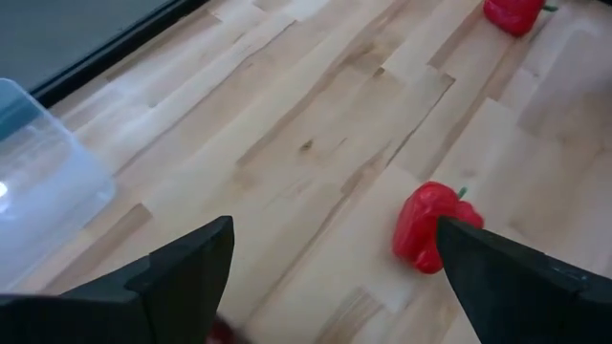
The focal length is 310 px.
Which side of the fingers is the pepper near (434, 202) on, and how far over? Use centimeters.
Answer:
Approximately 9.5cm right.
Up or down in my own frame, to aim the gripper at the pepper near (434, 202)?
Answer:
It's down.
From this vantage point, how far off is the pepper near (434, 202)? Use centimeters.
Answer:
25.8cm or so.
